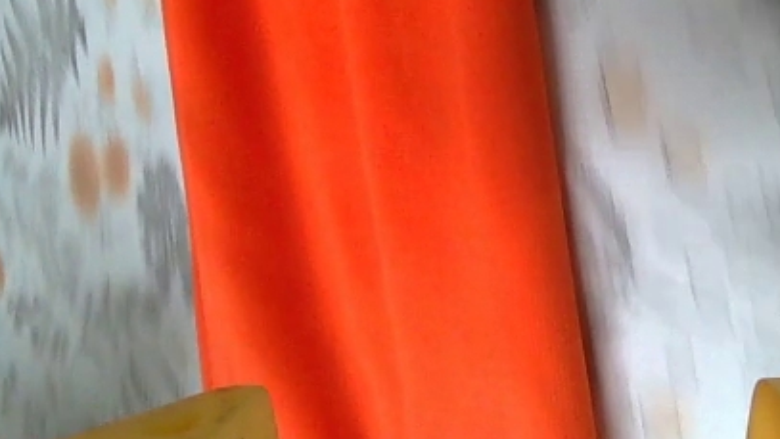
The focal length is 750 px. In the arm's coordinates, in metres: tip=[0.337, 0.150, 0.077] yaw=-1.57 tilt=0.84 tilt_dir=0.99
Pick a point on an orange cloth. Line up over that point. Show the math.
Orange cloth: at (359, 73)
Where the gripper would land: (740, 315)
Offset right in the image: about -0.092 m
Offset up in the image: about 0.049 m
Image right, in the arm's axes = (cos(yaw), sin(yaw)) = (cos(-1.57), sin(-1.57)) = (0.001, -1.000)
Image up, in the arm's axes = (-sin(yaw), cos(yaw)) = (1.000, 0.001)
Move = offset right * image right + offset up * image up = -0.092 * (0.001, -1.000) + 0.049 * (1.000, 0.001) = (0.049, 0.092) m
Target = tip + move = (0.337, 0.150) + (0.049, 0.092) = (0.386, 0.242) m
Length of the move = sqrt(0.049^2 + 0.092^2) = 0.104 m
Lined up before the move (within 0.02 m)? 0.104 >= 0.02, so no
